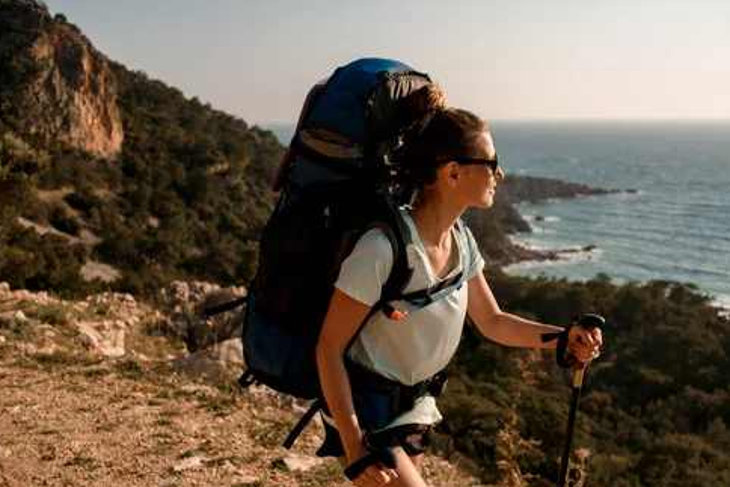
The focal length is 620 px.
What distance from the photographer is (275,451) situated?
479 centimetres

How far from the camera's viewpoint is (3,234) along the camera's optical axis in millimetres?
14592

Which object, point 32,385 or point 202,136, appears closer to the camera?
point 32,385

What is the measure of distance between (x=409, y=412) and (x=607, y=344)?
27.0 metres

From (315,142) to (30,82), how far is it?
1329 inches

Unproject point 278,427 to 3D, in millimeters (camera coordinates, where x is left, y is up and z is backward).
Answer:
(731, -1558, -5269)

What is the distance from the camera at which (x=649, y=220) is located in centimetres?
7284

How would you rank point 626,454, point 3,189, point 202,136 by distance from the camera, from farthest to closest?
1. point 202,136
2. point 626,454
3. point 3,189

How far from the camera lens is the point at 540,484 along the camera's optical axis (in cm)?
1119

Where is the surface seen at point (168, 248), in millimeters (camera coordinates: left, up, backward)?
(8578, -201, -27540)

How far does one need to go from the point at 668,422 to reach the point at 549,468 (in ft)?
30.3

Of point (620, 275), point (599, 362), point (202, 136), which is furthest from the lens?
point (620, 275)

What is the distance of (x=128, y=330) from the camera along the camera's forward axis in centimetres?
863

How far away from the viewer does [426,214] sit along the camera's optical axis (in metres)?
1.99

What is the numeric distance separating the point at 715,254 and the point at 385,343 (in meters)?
61.0

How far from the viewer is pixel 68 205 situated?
2788 centimetres

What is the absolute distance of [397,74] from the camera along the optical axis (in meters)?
1.91

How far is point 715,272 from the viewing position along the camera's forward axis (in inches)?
1883

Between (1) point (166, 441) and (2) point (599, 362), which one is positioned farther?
(2) point (599, 362)

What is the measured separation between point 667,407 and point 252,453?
2007 centimetres

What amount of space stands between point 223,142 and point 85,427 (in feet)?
128

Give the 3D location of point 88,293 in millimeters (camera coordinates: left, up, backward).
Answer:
(7085, -1280, -16247)
